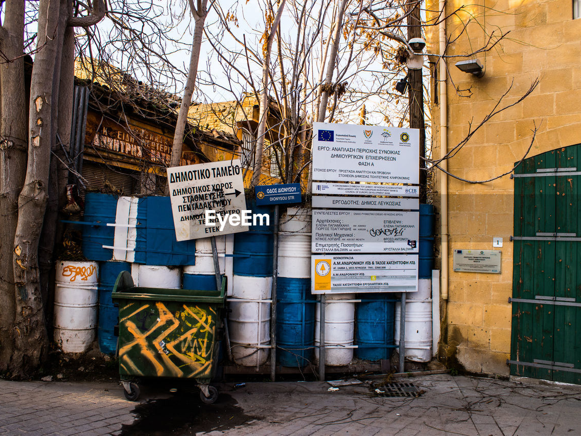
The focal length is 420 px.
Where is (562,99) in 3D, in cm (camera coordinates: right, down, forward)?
(356, -154, 549)

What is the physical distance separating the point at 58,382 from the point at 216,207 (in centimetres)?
298

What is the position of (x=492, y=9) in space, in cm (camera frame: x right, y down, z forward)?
(285, -294, 594)

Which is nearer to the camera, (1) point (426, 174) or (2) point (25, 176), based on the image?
(2) point (25, 176)

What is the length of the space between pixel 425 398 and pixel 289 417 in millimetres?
1711

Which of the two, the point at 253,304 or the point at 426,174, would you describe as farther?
the point at 426,174

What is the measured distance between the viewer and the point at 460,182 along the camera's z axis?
603cm

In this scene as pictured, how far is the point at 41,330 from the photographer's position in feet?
17.9

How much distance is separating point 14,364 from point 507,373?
6.40m

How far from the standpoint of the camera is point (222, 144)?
13.1 metres

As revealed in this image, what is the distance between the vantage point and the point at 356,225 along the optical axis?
582cm

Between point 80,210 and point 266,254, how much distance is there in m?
2.74

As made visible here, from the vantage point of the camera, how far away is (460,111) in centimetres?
613

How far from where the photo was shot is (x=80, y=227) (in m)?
6.01

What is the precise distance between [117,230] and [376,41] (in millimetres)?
5903

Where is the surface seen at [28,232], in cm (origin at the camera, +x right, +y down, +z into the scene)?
(-334, 18, 531)

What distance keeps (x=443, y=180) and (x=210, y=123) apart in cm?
981

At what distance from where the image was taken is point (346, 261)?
576 cm

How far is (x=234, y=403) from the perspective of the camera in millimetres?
4793

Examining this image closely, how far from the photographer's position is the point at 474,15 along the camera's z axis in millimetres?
6029
